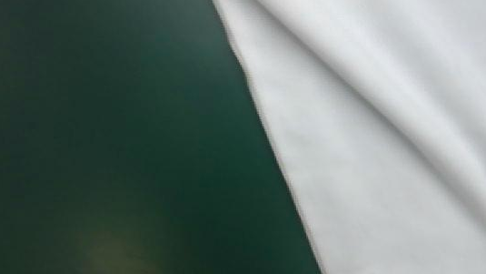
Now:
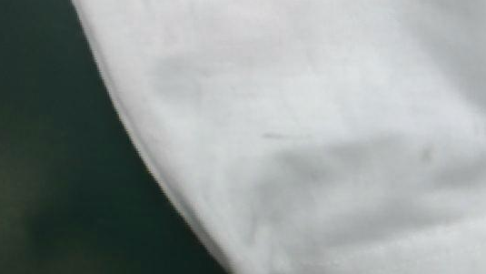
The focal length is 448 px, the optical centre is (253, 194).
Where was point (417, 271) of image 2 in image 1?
out of view
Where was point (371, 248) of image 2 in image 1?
out of view
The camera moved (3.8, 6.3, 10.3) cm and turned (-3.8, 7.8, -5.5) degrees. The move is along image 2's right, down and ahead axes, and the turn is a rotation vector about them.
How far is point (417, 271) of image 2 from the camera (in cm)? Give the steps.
In image 1: out of view, so can't triangulate
Depth ≈ 12.4 cm
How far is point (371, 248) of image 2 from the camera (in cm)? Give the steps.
In image 1: out of view, so can't triangulate
Depth ≈ 12.2 cm
